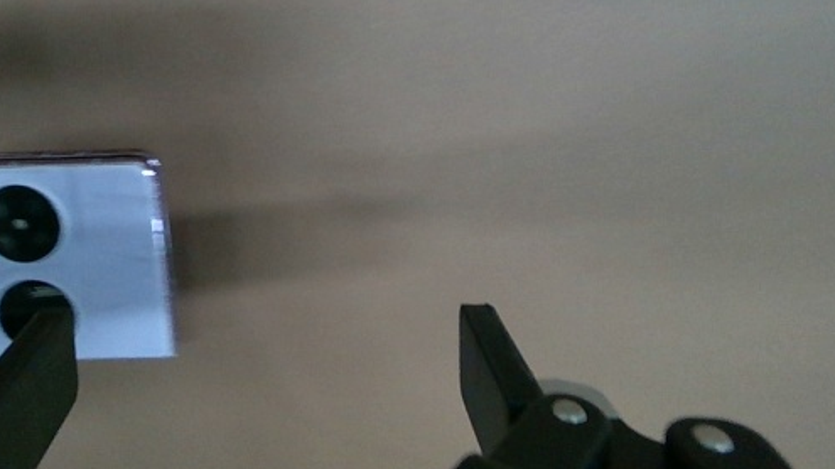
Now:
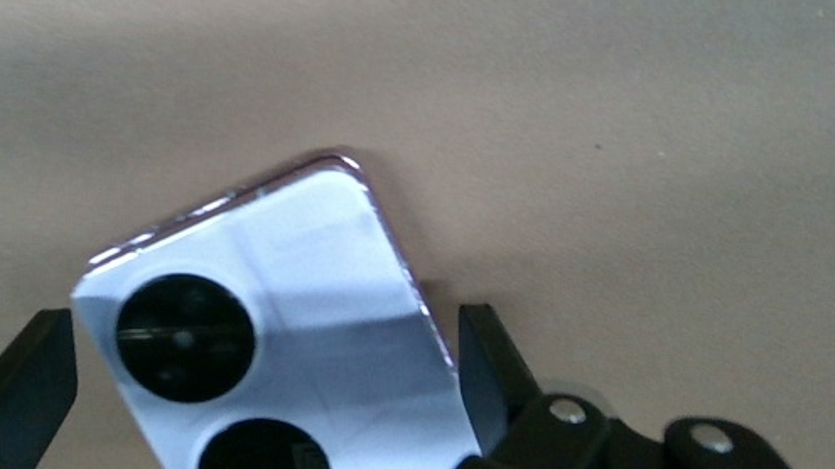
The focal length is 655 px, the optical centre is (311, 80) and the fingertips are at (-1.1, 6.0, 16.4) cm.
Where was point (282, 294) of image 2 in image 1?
[86, 221]
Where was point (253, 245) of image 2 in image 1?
[80, 189]
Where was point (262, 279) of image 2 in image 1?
[78, 209]
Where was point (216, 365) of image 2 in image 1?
[33, 244]
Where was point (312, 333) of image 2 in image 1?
[101, 244]
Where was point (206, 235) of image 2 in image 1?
[55, 172]
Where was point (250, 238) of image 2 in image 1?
[80, 184]
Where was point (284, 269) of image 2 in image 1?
[93, 208]
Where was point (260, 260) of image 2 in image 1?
[81, 198]
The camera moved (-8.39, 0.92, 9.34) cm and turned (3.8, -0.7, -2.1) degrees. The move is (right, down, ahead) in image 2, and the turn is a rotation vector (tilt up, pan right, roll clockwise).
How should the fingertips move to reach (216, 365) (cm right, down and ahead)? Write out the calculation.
In image 1: (33, 244)
Lens distortion: small
Without the rotation = (33, 244) rotated by (-3.8, 0.7, 2.1) degrees = (31, 280)
Parallax in x = 31 - 216 = -185 px
Pixels from centre = 31 - 311 = -280 px
Depth = (focal length * move right - pixels from centre * move ahead) / parallax = (655 * (-8.39) - (-280) * 9.34) / (-185) = (-5495.45 - (-2615.2)) / (-185) = -2880.25 / (-185) = 15.6 cm
Right of the camera = (x - centre x) * depth / focal length = (216 - 311) * 15.6 / 655 = -2.3 cm
Down from the camera = (y - centre y) * depth / focal length = (365 - 80) * 15.6 / 655 = 6.8 cm
From the fingertips = (right, down, depth) - fingertips = (-2.3, 6.8, 15.6) - (-1.1, 6.0, 16.4) = (-1.2, 0.8, -0.8) cm
If I closed now, would that point be between the fingertips? yes
